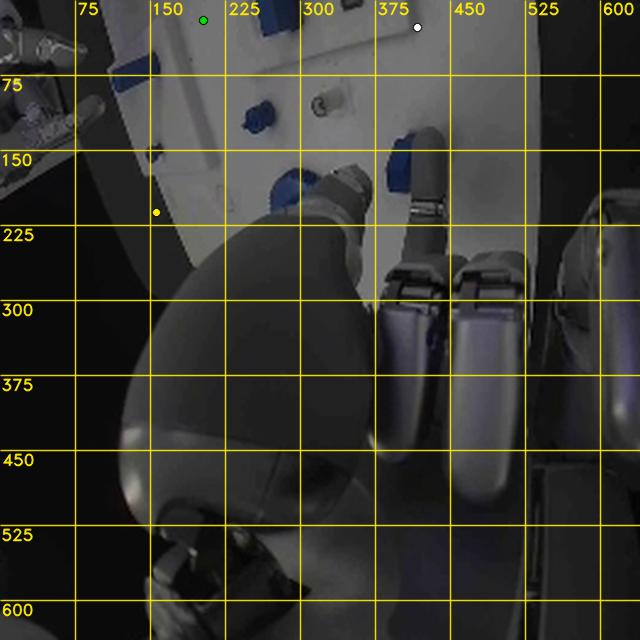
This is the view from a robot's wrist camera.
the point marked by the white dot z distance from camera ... 0.11 m
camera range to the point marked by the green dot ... 0.18 m
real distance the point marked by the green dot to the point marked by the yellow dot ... 0.28 m
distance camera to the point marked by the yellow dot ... 0.42 m
